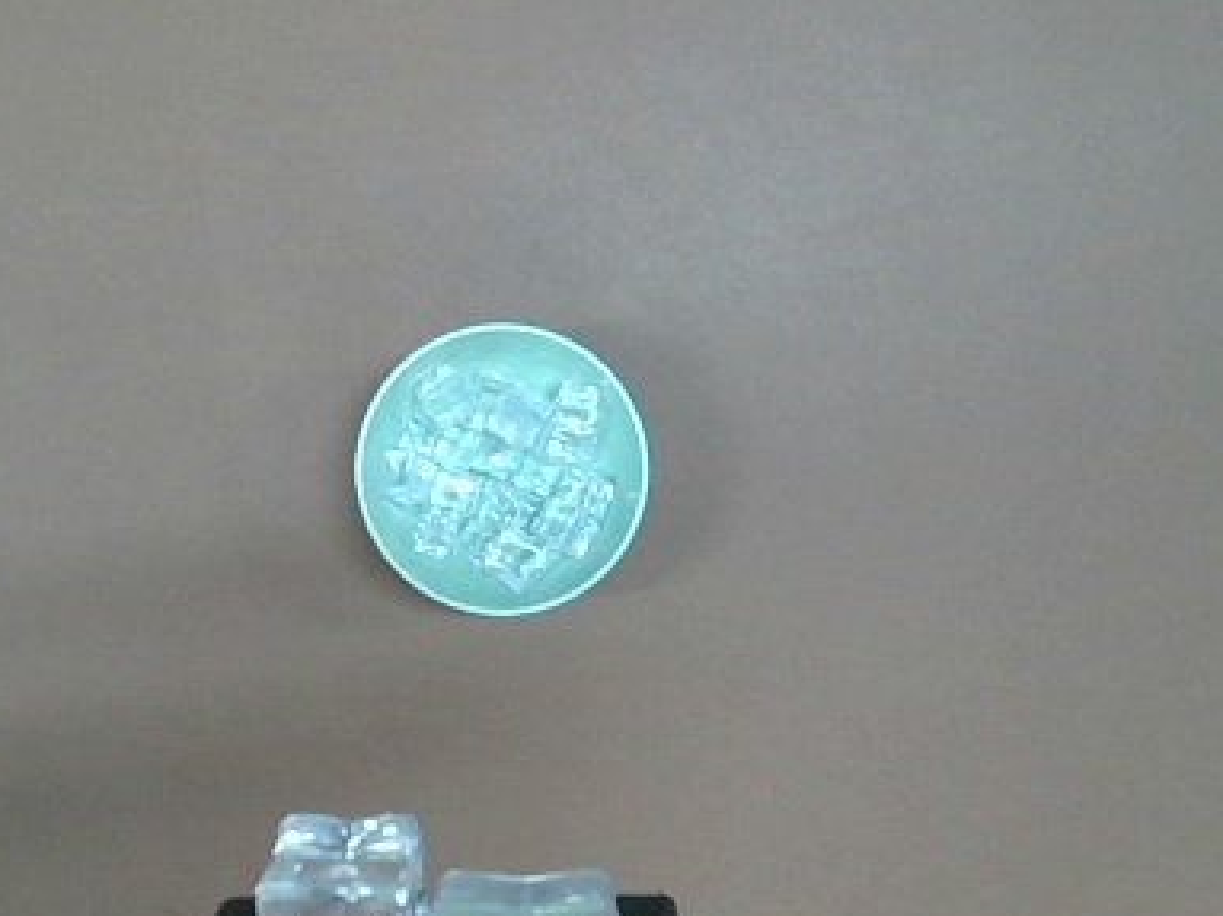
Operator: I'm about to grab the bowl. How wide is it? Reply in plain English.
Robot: Width-wise, the bowl comes in at 13 centimeters.
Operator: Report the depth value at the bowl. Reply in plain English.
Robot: The bowl sits 57 centimeters from the camera.
